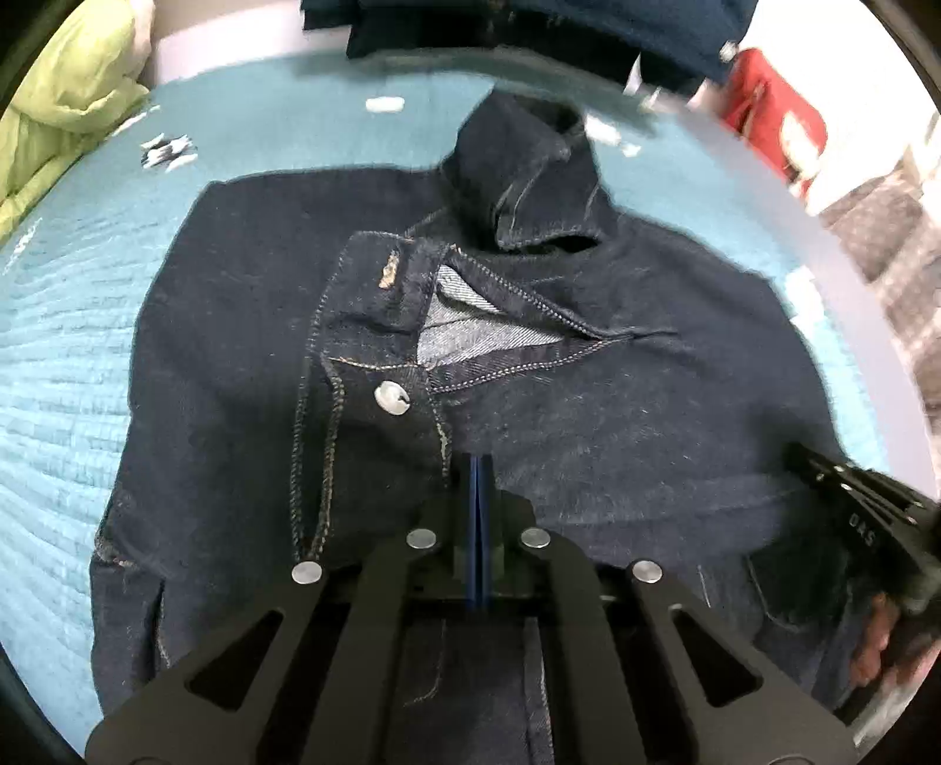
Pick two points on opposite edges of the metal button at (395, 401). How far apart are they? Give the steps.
Actual span ≈ 1.5 cm
Opposite edges: (379, 385), (405, 411)
Span in the image = √((405 - 379)² + (411 - 385)²) = 37 px
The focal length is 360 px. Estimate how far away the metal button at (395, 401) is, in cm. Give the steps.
Distance from the camera = focal length × actual span / span in the image = 360 × 1.5 / 37 = 14.6 cm
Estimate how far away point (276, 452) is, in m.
0.123
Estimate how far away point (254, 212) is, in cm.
17.5
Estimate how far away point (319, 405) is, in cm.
13.5
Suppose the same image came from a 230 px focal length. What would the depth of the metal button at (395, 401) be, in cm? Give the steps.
Distance from the camera = focal length × actual span / span in the image = 230 × 1.5 / 37 = 9.3 cm
